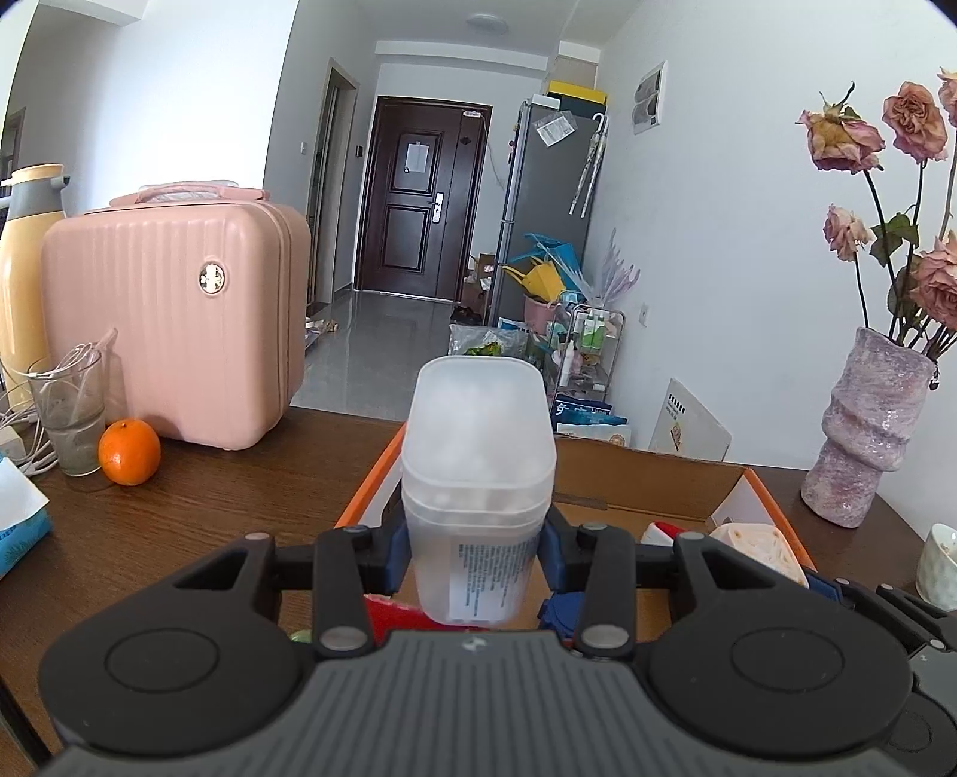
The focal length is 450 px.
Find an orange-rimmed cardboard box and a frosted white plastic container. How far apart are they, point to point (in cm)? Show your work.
Orange-rimmed cardboard box: pixel (603, 484), depth ≈ 40.7 cm
Frosted white plastic container: pixel (479, 443), depth ≈ 11.7 cm
Gap in the image plane ≈ 13.8 cm
Depth gap = 40.7 - 11.7 = 29.0 cm
Total distance = √(gap in the image plane² + depth gap²) = √(13.8² + 29.0²) = 32.1 cm
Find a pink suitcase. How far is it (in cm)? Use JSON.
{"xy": [197, 284], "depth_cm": 31.1}
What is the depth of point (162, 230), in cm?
28.7
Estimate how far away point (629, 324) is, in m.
1.861
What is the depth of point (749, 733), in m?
0.034
